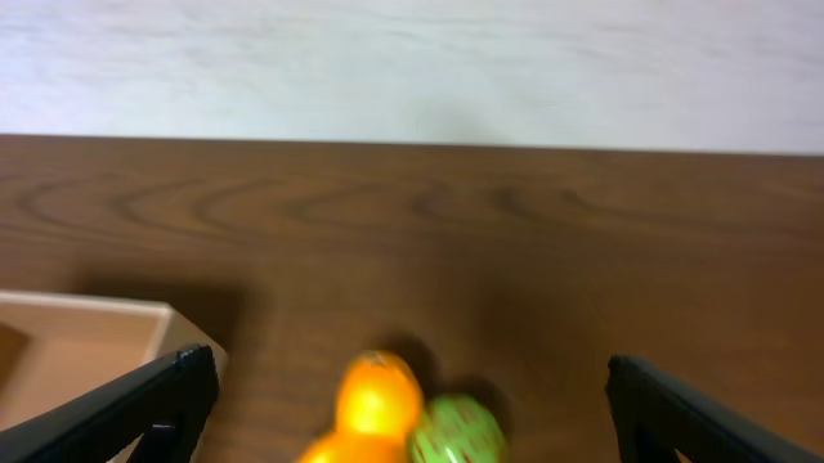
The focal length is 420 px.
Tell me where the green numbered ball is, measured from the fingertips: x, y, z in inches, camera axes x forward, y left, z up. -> [6.9, -1.2, -3.9]
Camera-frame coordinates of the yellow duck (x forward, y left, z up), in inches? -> [11.2, 0.8, -4.8]
